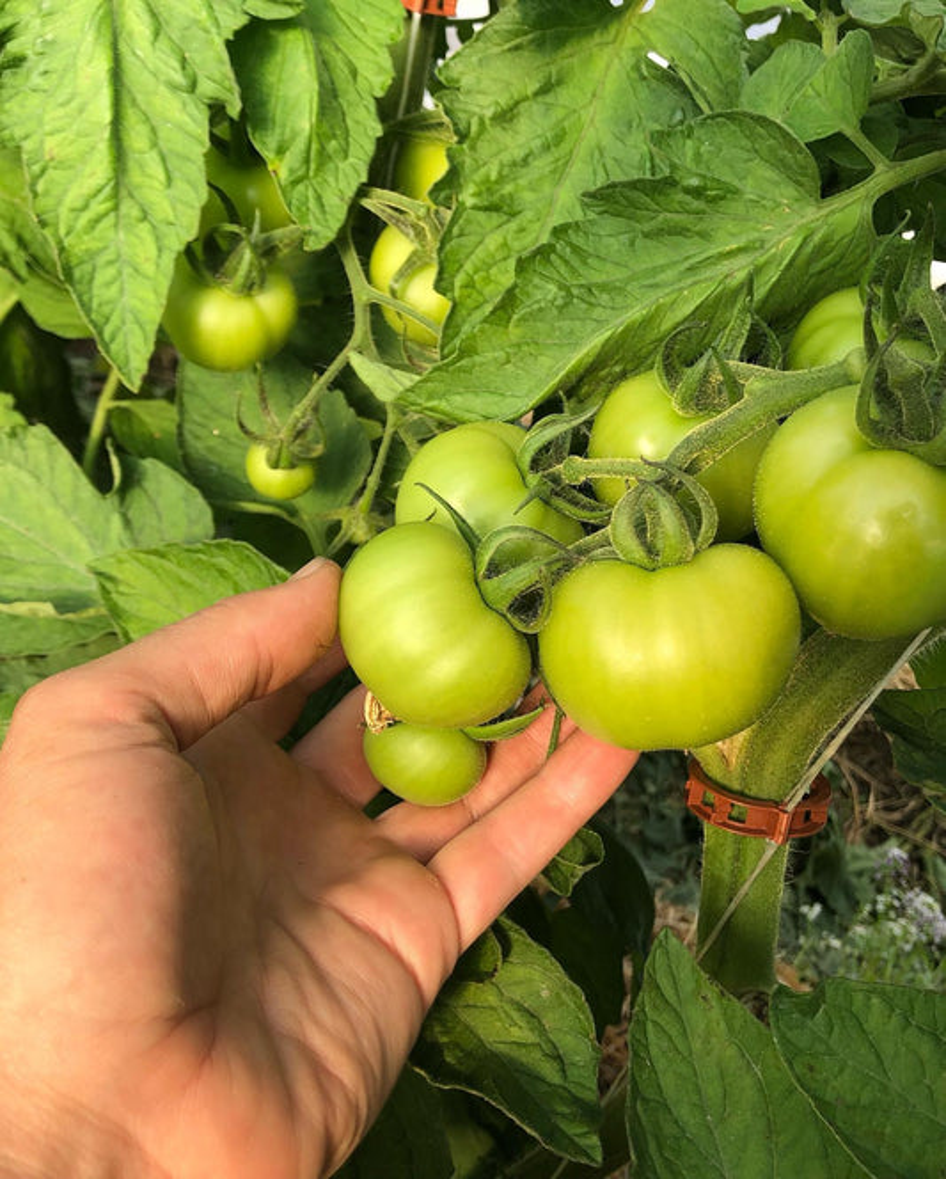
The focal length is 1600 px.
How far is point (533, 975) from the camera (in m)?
0.441
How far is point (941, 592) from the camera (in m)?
0.320
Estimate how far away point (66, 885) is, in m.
0.362
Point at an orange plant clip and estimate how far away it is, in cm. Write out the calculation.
Location: (756, 810)
Edge pixels: (687, 799), (826, 819)
Size in pixels = sqrt((826 - 687)^2 + (819 - 799)^2) = 140 px
True size ≈ 3.6 cm
Depth = focal length * true size / size in pixels = 1600 * 3.6 / 140 = 41.1 cm
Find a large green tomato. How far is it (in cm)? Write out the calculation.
Location: (671, 647)
Edge pixels: (542, 672), (799, 622)
Size in pixels = sqrt((799 - 542)^2 + (672 - 622)^2) = 262 px
True size ≈ 5.4 cm
Depth = focal length * true size / size in pixels = 1600 * 5.4 / 262 = 33.0 cm
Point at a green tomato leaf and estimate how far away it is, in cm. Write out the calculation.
Location: (657, 265)
Edge pixels: (409, 403), (870, 190)
Size in pixels = sqrt((870 - 409)^2 + (403 - 190)^2) = 508 px
True size ≈ 11.3 cm
Depth = focal length * true size / size in pixels = 1600 * 11.3 / 508 = 35.6 cm
